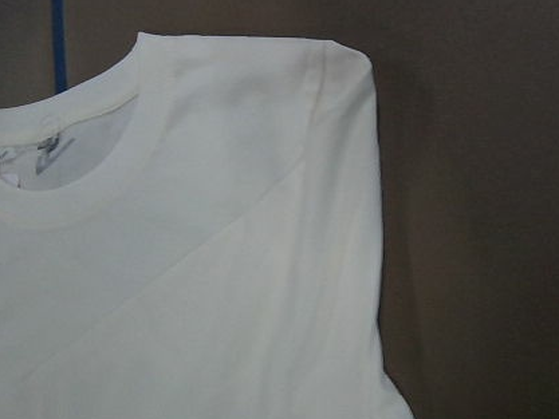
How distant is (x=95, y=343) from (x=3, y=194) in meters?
0.131

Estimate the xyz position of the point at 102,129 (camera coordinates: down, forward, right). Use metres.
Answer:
(-0.051, 0.404, -0.112)

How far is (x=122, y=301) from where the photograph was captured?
383 millimetres

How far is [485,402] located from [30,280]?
29.5 cm

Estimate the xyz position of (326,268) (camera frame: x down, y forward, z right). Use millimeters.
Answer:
(31, 325, 25)

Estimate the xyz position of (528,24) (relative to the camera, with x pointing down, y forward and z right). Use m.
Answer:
(-0.088, 0.280, 0.118)

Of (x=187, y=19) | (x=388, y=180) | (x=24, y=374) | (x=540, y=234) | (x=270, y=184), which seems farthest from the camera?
(x=24, y=374)

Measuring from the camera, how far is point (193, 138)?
36.5 cm

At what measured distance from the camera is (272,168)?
343 millimetres

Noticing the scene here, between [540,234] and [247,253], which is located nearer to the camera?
[540,234]

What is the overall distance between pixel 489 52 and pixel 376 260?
4.58 inches

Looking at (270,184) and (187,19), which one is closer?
(270,184)

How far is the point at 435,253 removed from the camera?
11.72 inches

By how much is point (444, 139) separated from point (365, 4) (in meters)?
0.086

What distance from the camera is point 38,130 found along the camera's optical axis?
1.419 feet

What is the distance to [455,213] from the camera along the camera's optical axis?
29.4cm

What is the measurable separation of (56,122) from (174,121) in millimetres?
100

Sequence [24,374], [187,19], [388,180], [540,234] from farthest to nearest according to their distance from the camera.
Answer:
[24,374] → [187,19] → [388,180] → [540,234]

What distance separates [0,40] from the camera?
0.459 m

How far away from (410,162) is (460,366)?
101 millimetres

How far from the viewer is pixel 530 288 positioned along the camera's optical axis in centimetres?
27.7

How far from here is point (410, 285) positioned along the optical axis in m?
0.302

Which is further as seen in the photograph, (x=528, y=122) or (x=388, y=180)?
(x=388, y=180)
